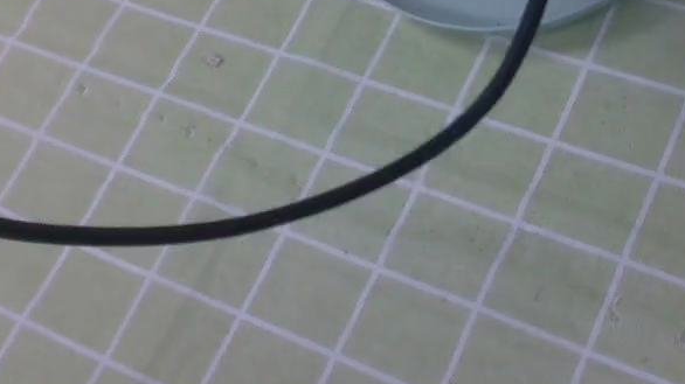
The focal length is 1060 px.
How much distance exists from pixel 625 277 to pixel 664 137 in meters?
0.063

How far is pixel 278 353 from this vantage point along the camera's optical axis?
0.461 meters

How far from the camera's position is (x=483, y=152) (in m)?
0.460

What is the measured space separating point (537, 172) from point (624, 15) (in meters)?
0.084

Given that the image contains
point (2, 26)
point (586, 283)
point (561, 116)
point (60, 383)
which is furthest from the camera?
point (2, 26)

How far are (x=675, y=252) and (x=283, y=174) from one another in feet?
0.594

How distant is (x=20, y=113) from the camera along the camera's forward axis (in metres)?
0.563

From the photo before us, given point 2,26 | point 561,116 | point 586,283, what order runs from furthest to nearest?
point 2,26 > point 561,116 > point 586,283

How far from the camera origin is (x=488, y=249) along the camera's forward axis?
0.443 m

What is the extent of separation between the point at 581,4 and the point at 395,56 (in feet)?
0.299

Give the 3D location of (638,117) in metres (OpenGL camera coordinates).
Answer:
(0.126, 0.032, -0.440)

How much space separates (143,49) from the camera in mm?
551

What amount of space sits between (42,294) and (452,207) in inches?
7.74

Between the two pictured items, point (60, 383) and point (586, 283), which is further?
point (60, 383)

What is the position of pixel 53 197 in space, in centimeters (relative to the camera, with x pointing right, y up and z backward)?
(-13.7, -0.2, -53.5)

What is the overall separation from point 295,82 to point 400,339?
0.140 metres

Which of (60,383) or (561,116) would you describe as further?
(60,383)

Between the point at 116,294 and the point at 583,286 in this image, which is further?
the point at 116,294

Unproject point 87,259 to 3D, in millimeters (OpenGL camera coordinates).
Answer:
(-117, -31, -514)

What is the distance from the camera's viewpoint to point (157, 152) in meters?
0.524

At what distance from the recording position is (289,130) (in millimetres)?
501

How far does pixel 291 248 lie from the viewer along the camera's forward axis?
0.477m

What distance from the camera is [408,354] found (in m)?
0.439
